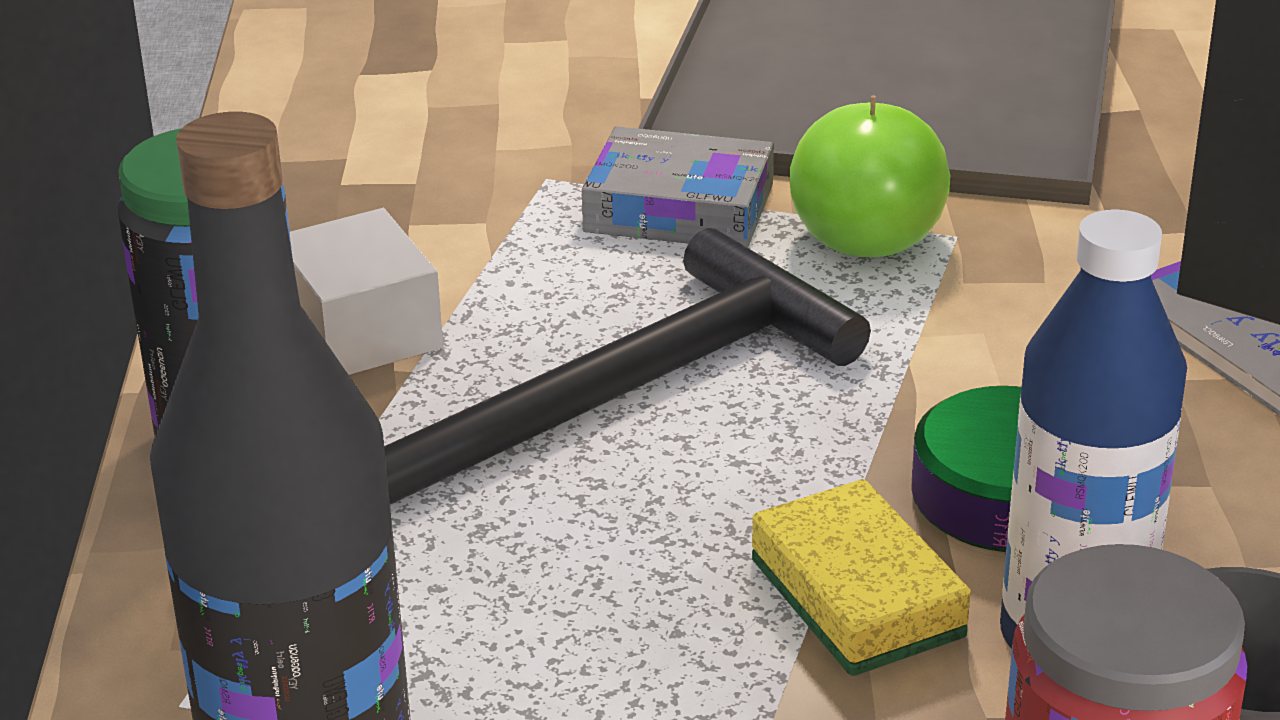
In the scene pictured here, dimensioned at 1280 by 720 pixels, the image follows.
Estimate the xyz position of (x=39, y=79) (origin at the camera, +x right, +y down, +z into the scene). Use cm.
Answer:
(-51.2, -23.9, 196.9)

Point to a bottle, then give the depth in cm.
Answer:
(1095,411), 86.2 cm

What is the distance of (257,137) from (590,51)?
73.6 cm

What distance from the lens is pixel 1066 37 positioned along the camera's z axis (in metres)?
1.412

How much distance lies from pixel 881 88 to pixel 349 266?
15.28 inches

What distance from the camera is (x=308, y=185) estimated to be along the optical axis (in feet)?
4.201

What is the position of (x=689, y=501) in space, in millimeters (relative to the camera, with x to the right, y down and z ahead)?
(22, 63, 1035)

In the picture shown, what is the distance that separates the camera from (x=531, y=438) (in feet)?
3.534

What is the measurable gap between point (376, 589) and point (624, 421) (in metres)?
0.331

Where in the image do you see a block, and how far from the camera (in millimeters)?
(367, 290), 1103 millimeters

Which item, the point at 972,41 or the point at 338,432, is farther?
the point at 972,41

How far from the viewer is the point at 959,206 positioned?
4.100 feet

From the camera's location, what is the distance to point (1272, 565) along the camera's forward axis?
99.1cm

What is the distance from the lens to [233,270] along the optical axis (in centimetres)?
70.3

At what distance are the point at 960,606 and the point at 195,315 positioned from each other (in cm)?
34.7

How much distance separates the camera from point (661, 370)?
1.104 meters

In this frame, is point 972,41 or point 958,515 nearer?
point 958,515

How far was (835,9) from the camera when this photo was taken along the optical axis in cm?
145.0
